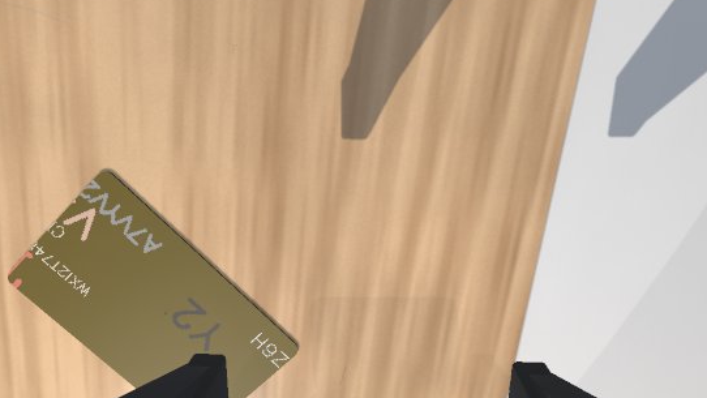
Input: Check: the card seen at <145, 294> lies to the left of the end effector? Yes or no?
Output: yes
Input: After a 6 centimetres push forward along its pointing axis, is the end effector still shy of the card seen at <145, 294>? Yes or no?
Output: no
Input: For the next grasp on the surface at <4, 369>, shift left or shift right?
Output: left
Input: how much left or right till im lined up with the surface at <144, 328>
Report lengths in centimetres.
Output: left: 7.6 centimetres
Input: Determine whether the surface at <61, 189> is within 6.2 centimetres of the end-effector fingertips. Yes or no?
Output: no
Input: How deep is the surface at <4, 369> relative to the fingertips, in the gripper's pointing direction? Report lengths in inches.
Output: 1.9 inches
